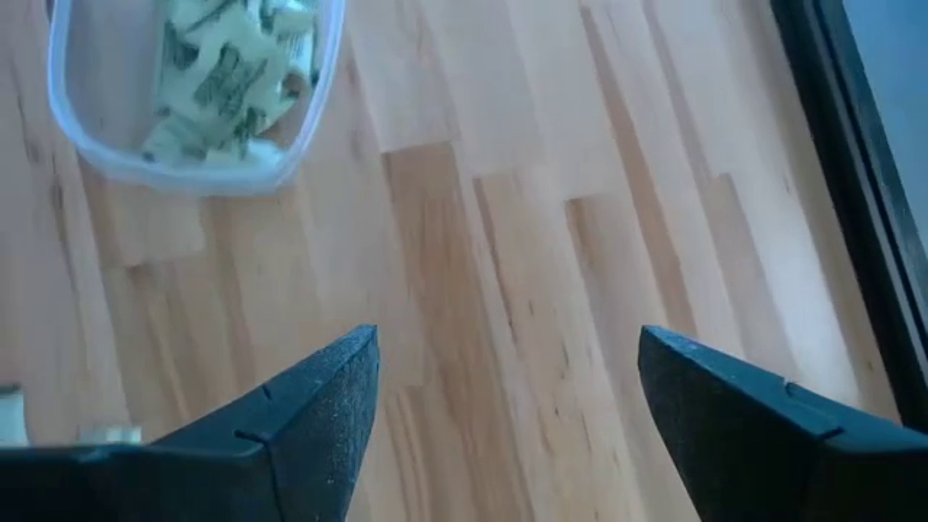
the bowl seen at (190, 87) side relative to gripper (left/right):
left
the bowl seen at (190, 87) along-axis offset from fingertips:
4.8 in
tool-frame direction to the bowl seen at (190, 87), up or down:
up
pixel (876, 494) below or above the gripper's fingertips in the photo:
below
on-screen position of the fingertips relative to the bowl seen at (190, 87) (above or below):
below
